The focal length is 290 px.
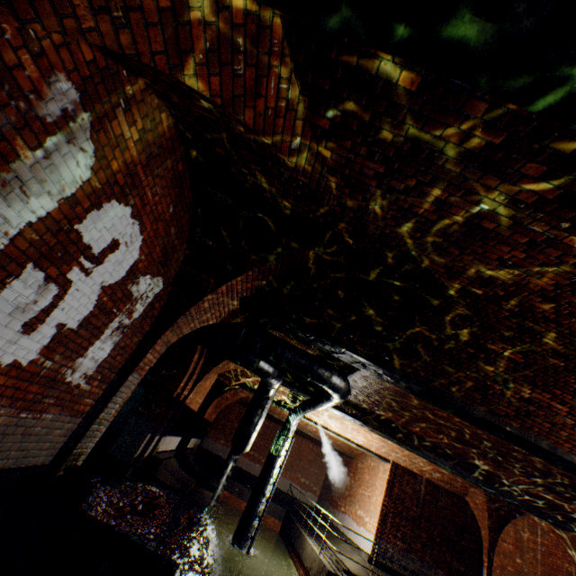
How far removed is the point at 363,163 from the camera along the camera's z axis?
110 inches

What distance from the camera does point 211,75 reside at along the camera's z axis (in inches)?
87.0

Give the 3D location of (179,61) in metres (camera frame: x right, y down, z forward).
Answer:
(-0.77, -1.62, 2.06)

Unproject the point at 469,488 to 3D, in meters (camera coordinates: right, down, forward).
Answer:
(7.97, 8.80, 12.66)

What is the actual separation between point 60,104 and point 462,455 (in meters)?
11.8

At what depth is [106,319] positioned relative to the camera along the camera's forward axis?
389cm

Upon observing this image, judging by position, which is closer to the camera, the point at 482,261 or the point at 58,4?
the point at 58,4

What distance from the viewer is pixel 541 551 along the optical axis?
10.8 meters

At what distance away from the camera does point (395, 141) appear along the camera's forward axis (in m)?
2.44

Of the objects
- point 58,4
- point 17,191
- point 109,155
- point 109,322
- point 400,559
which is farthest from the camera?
point 400,559

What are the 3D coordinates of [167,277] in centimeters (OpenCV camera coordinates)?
(-206, -18, 495)

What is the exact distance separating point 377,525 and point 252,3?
16.7 metres

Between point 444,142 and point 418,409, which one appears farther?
point 418,409

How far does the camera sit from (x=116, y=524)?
18.8 ft

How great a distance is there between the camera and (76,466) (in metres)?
4.50

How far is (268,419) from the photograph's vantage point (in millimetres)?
22938

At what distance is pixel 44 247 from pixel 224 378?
1228cm

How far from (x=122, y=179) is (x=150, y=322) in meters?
2.78

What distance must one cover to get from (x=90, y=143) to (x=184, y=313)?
3199 millimetres

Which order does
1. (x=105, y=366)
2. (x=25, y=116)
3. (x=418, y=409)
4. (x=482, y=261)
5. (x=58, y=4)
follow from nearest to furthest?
(x=58, y=4) → (x=25, y=116) → (x=482, y=261) → (x=105, y=366) → (x=418, y=409)

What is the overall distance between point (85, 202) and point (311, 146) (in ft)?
7.41

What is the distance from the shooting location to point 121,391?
4785 mm

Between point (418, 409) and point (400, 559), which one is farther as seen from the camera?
point (400, 559)
